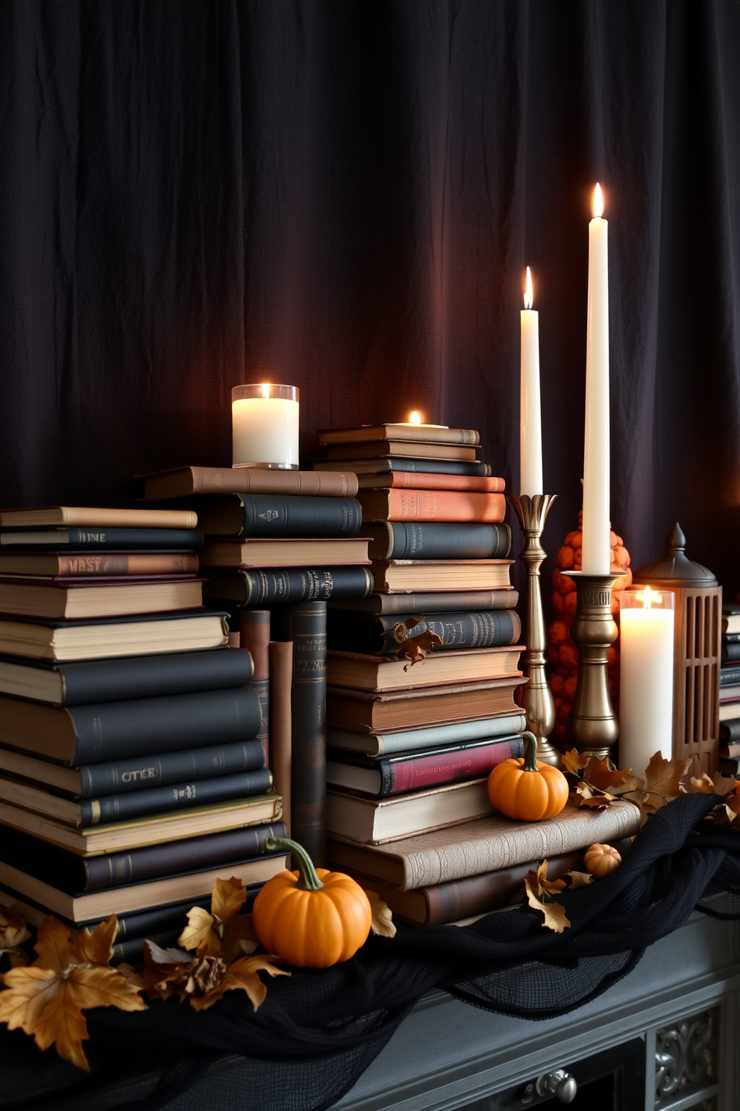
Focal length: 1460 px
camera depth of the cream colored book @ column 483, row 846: 114.7 cm
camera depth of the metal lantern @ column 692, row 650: 142.8 cm
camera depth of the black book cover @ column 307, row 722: 115.6 cm
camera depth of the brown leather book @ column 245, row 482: 113.9 cm
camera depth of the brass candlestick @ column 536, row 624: 141.0 cm
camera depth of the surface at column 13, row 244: 120.2 cm
